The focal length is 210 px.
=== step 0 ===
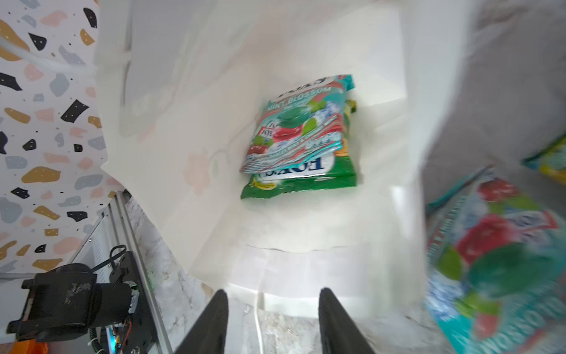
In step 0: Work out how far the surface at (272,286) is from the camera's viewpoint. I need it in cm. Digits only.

18.3

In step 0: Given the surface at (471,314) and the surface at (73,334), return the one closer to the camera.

surface at (471,314)

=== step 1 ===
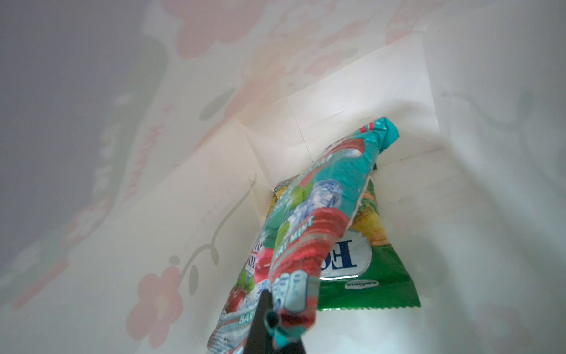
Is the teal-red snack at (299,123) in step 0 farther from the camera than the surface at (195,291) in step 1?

Yes

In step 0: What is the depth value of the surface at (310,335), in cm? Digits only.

23.5

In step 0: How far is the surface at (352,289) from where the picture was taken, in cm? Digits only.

14.9

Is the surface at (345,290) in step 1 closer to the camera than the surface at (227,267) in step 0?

Yes

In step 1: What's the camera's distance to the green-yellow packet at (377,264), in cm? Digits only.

16.1

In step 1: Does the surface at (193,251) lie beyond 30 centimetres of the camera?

No

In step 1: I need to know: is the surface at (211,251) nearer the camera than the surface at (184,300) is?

No

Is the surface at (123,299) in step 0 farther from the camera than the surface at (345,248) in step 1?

Yes

